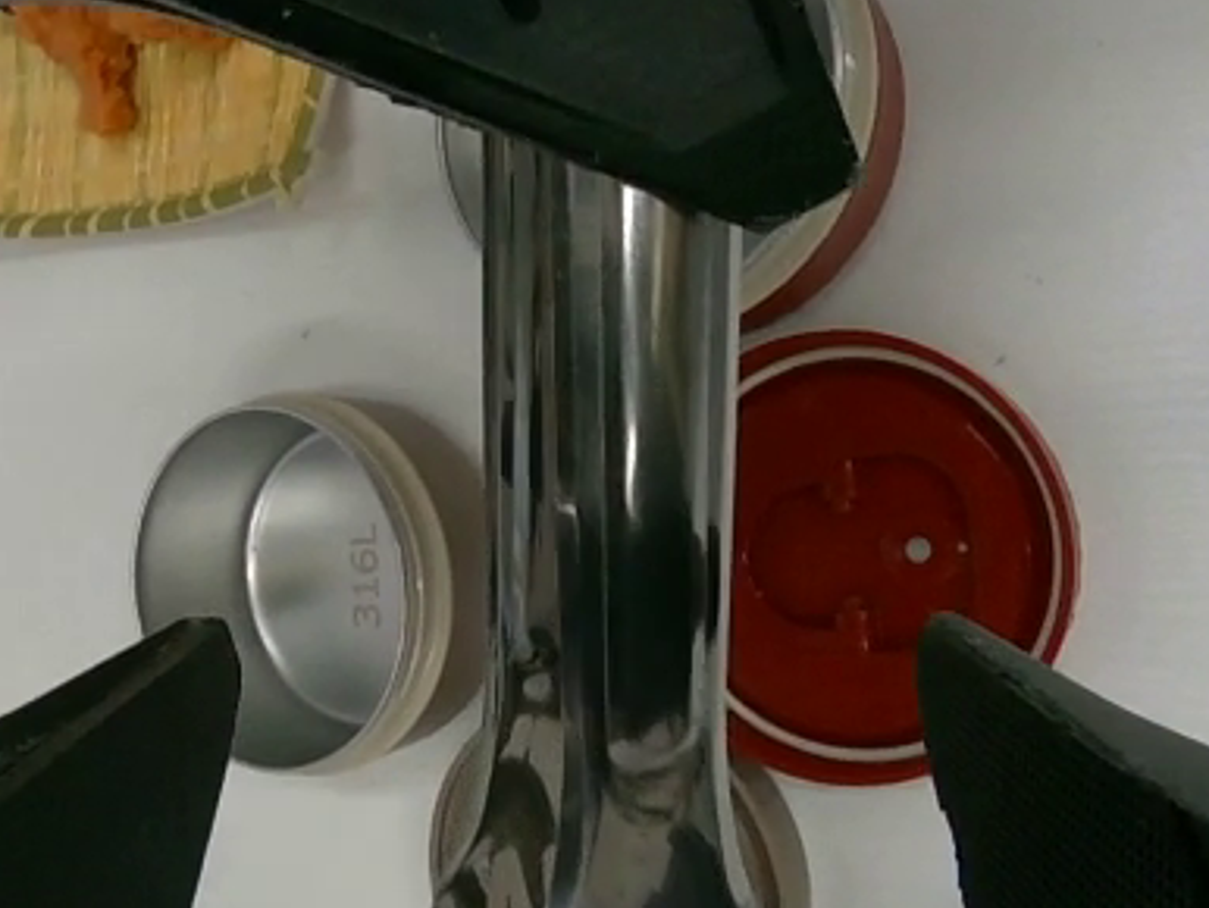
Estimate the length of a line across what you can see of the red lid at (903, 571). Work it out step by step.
Real size ~ 11.2 cm
Edge pixels: (903, 339), (903, 778)
Apparent size = 778 - 339 = 439 px
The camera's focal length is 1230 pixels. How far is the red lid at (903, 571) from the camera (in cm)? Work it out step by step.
Depth = focal length * real size / apparent size = 1230 * 11.2 / 439 = 31.4 cm
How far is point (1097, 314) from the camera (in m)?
0.29
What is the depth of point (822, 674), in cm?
32.3
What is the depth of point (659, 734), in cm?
13.9
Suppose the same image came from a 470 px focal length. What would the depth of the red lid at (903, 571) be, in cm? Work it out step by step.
Depth = focal length * real size / apparent size = 470 * 11.2 / 439 = 12.0 cm
